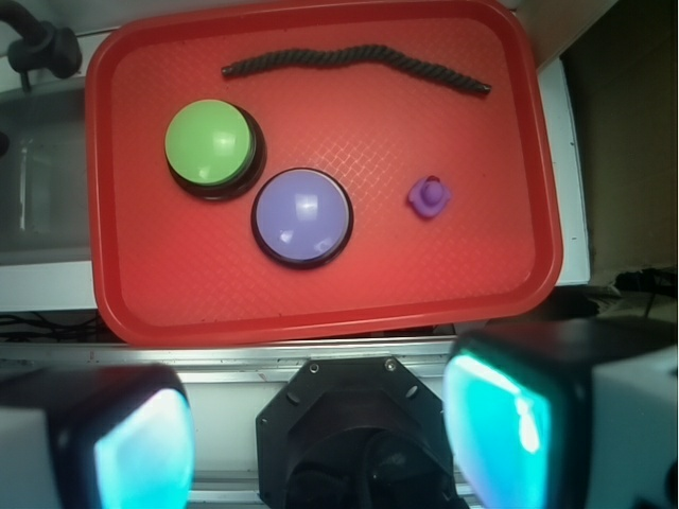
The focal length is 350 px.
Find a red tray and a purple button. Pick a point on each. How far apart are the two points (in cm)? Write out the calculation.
Red tray: at (138, 303), depth ≈ 30.8 cm
Purple button: at (301, 216), depth ≈ 28.3 cm
Gap across the image ≈ 16.6 cm
Depth gap = 30.8 - 28.3 = 2.5 cm
Total distance = sqrt(gap across the image^2 + depth gap^2) = sqrt(16.6^2 + 2.5^2) = 16.8 cm
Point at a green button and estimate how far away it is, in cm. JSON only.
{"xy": [212, 144], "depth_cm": 28.2}
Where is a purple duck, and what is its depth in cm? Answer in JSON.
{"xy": [430, 196], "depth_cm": 29.0}
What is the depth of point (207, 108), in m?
0.28
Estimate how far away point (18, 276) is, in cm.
31.0
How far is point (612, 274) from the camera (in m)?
0.30
